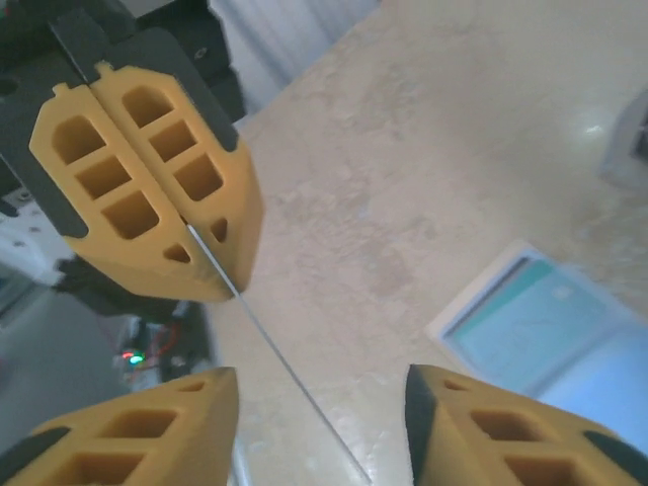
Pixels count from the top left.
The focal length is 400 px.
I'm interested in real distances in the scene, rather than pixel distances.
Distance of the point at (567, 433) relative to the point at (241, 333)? approximately 393 millimeters
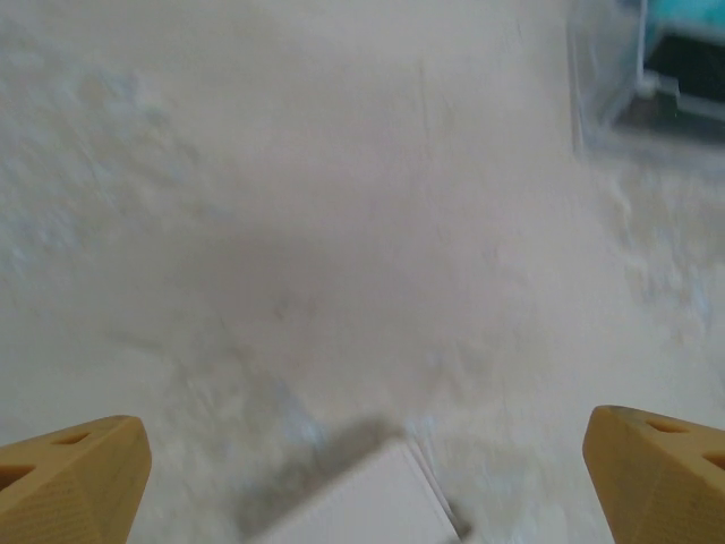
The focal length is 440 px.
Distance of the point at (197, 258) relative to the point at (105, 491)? approximately 125 millimeters
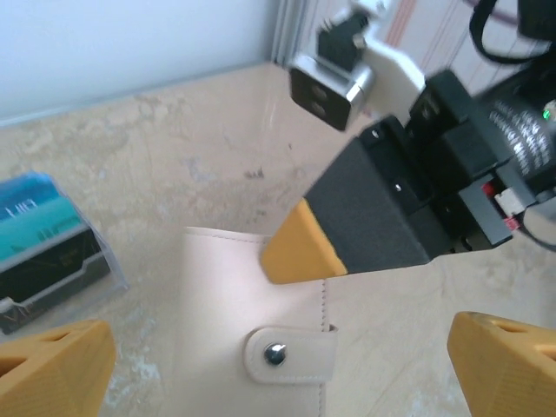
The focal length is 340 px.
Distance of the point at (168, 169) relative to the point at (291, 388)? approximately 369 millimeters
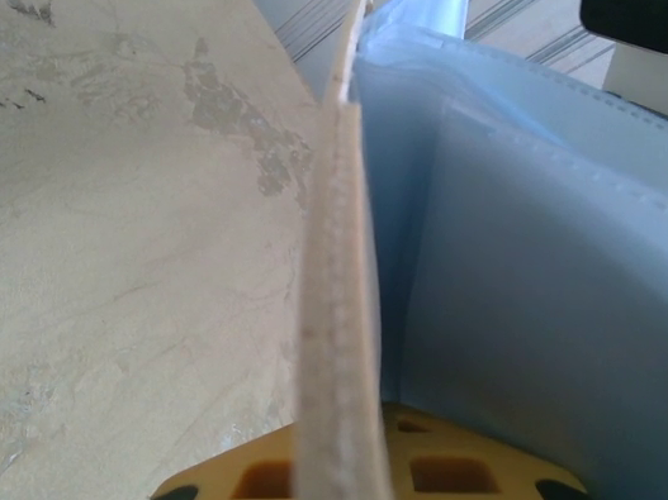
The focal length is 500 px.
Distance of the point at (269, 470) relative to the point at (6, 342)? approximately 240 millimeters
